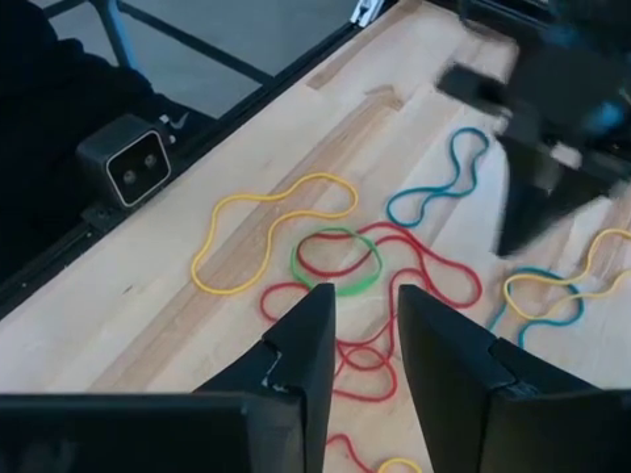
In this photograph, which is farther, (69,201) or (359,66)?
(69,201)

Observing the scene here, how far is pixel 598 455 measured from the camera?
0.04m

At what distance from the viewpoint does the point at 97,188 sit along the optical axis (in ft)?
0.93

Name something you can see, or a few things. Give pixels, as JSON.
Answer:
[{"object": "loose bands", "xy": [338, 256]}]

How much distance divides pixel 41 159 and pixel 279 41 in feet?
5.17

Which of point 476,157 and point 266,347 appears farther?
point 476,157

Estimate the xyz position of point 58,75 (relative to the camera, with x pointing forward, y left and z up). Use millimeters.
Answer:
(581, 342, 215)

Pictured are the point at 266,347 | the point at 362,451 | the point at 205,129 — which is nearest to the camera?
the point at 266,347

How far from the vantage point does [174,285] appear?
0.28m

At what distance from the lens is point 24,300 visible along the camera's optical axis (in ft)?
0.87

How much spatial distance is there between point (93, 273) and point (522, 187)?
10.67 inches

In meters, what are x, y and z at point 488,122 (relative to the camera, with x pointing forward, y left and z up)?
(0.396, -0.164, 0.107)

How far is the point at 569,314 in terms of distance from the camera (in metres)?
0.29

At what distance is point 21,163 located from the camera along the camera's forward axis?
510 millimetres

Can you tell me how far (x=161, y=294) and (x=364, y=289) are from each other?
0.13 meters

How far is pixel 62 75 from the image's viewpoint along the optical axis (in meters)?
0.58

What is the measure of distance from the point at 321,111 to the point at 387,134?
6.3 centimetres

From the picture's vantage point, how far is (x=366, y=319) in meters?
0.27
